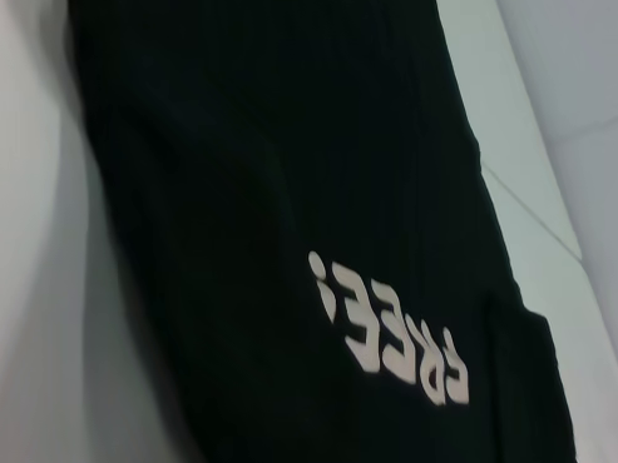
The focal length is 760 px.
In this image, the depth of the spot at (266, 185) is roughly 12.0 inches.
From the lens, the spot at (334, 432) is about 12.5 inches away.
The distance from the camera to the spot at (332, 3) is 20.6 inches.
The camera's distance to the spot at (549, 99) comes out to 44.4 inches.
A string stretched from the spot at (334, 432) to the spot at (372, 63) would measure 12.4 inches.
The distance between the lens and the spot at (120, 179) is 10.2 inches.
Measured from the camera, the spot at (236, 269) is 11.4 inches away.
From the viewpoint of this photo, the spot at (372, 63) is 21.8 inches away.
